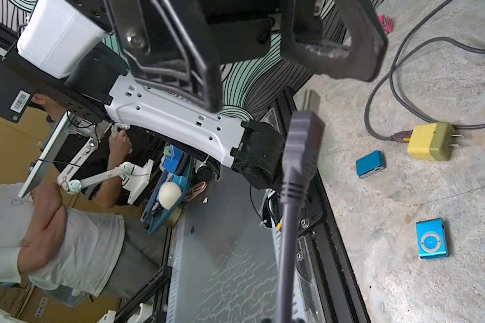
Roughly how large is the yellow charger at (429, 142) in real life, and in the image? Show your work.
Actual size ≈ 4.5 cm
Endpoints: (429, 161), (430, 123)
Size in the image = √((430 − 429)² + (161 − 123)²) = 38 px
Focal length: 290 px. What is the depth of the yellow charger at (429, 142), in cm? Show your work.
Depth = focal length × actual size / size in the image = 290 × 4.5 / 38 = 34.3 cm
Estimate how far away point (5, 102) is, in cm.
68.5
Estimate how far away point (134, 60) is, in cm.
11.8
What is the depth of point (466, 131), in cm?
36.5
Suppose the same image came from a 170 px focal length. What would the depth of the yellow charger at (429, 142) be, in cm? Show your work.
Depth = focal length × actual size / size in the image = 170 × 4.5 / 38 = 20.1 cm
